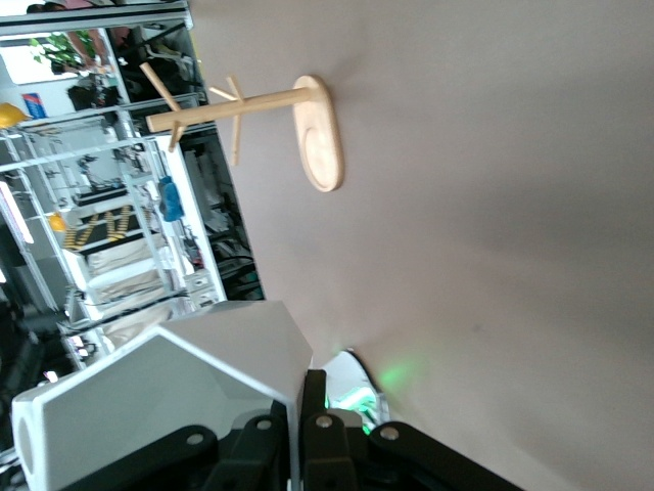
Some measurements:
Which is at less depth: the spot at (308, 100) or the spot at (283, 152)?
the spot at (308, 100)

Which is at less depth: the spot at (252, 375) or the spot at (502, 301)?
the spot at (252, 375)

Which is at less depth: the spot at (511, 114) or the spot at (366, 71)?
the spot at (511, 114)

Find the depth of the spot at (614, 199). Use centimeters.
about 35.0 cm

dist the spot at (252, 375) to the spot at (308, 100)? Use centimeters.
about 68.4 cm

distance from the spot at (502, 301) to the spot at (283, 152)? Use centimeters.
about 62.4 cm

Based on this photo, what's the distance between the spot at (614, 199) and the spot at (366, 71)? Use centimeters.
about 37.7 cm

